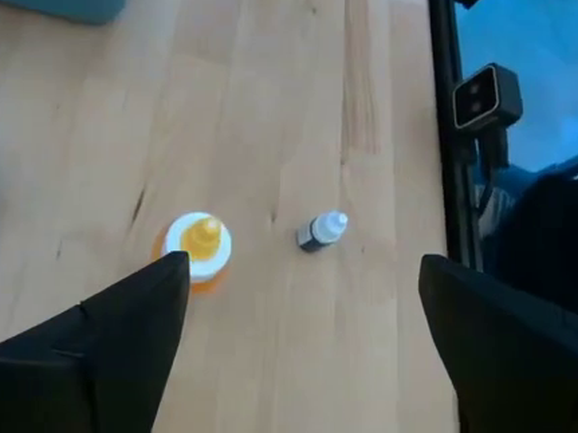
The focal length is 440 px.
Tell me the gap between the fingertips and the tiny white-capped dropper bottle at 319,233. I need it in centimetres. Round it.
Around 16 cm to the tiny white-capped dropper bottle at 319,233.
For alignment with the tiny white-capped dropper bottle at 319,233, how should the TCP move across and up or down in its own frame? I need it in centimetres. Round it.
In the end effector's frame, pointing the fingers straight at the tiny white-capped dropper bottle at 319,233 calls for a shift of 2 cm right and 6 cm down.
